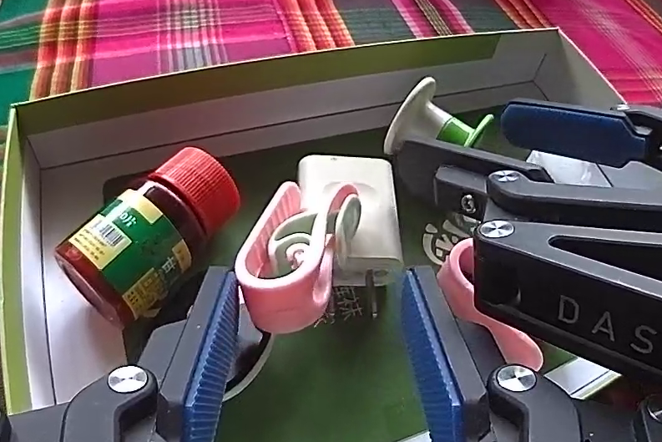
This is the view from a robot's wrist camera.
Question: Measured against the pink clip, does the white-and-green spool sit left or right in the frame?
Answer: right

Question: Would a robot that picked up the green-rimmed white box located at [234, 115] and carried it to the pink clip need to move it farther from the camera or closer to the camera?
Answer: closer

Question: To bring the red-capped bottle to the white plug adapter, is the motion to the right or to the left in the image?
Answer: right

